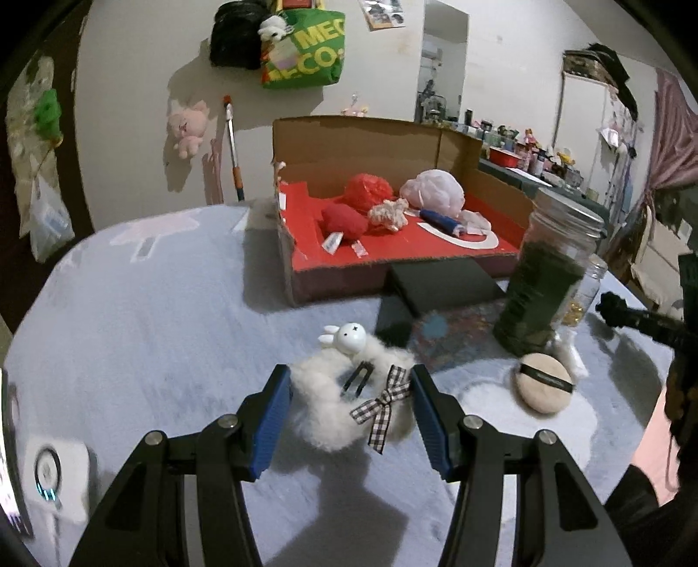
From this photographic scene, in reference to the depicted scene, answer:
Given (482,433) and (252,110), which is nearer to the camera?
(482,433)

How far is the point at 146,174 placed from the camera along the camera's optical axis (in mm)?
880

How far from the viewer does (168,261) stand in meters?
0.251

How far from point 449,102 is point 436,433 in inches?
62.77

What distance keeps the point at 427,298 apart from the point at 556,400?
0.128 metres

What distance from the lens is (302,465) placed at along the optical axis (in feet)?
0.395

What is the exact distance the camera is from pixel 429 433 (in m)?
0.083

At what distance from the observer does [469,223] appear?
35.4 centimetres

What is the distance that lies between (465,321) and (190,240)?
0.317 metres

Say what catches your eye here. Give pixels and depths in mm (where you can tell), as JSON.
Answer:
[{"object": "open cardboard box", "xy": [393, 144], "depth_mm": 381}, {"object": "dark patterned box", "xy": [441, 301], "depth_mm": 133}, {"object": "pink mesh puff", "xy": [432, 189]}, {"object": "white fluffy scrunchie", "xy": [336, 406], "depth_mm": 99}, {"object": "beige powder puff", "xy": [542, 388], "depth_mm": 147}]

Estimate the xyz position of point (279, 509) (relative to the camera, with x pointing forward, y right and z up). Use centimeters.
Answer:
(10.0, -3.5, -10.2)

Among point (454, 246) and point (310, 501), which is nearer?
point (310, 501)

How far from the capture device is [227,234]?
11.86 inches

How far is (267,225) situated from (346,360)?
0.262 meters

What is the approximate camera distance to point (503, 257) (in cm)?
23.0

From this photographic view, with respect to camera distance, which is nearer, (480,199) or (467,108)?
(480,199)

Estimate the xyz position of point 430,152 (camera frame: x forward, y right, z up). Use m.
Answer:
(0.403, 0.143, 0.265)

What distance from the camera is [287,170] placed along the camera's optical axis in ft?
1.202
